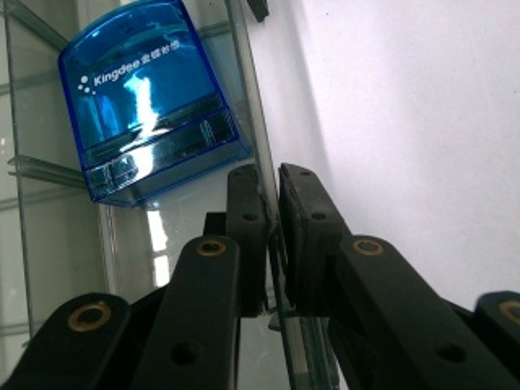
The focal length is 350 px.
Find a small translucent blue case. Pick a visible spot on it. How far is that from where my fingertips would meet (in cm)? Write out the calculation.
Where the fingertips would meet: at (276, 201), depth ≈ 11.2 cm
Small translucent blue case: at (155, 125), depth ≈ 10.6 cm
Forward = object depth - fingertip depth = 10.6 - 11.2 = -0.6 cm
Right of the fingertips ≈ -3.7 cm
Down from the fingertips ≈ -2.3 cm
Straight-line distance = √(forward² + right² + down²) = √((-0.6)² + (-3.7)² + (-2.3)²) = 4.4 cm
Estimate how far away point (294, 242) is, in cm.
8.0
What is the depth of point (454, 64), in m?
0.116
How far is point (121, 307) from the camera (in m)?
0.061
